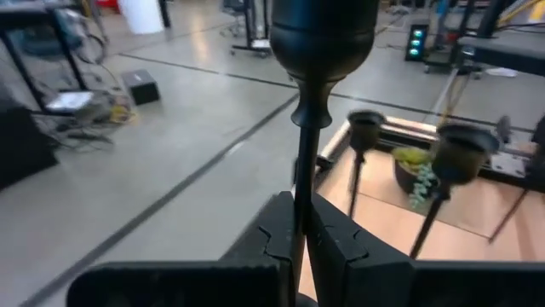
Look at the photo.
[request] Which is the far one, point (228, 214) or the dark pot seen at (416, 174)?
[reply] That's point (228, 214).
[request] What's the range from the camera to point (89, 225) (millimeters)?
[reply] Estimated at 1607 mm.
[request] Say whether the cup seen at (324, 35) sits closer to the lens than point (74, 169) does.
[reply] Yep.
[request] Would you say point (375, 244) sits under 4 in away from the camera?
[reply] Yep.
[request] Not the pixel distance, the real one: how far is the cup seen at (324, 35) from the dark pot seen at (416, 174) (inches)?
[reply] Estimated: 18.4 in.
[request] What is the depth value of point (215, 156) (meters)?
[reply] Depth: 2.148 m.
